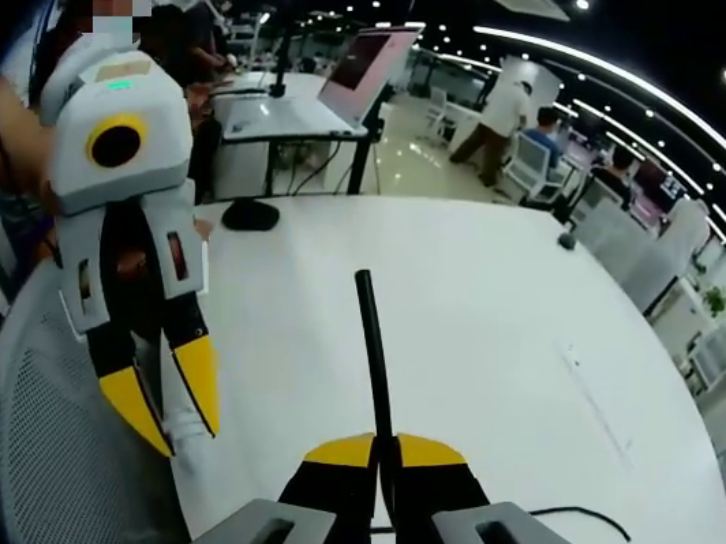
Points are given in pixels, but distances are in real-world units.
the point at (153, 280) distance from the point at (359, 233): 414 mm
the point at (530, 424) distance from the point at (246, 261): 463 mm
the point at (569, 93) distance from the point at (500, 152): 3074 mm
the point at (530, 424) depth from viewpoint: 296 mm
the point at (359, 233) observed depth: 516 mm
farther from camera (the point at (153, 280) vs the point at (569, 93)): the point at (569, 93)
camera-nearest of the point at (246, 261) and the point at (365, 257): the point at (246, 261)
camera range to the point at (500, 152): 2871 mm
